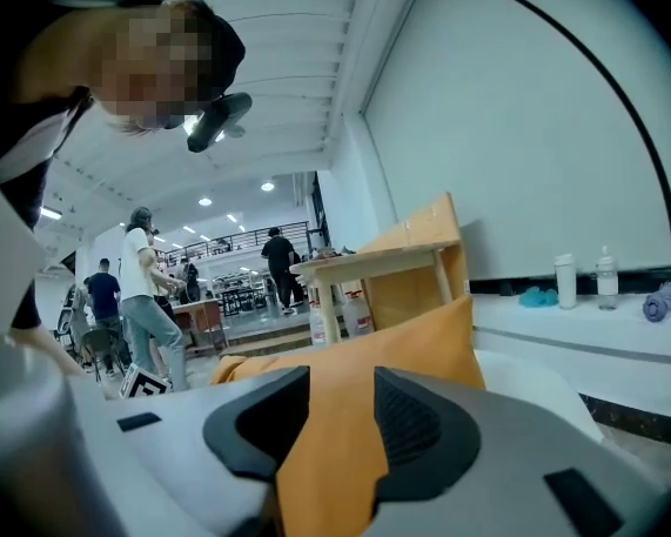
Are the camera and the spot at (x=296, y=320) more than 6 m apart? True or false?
False.
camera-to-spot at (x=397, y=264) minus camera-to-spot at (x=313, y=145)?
-1.87 m.
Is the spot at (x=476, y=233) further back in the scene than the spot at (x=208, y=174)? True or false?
False.
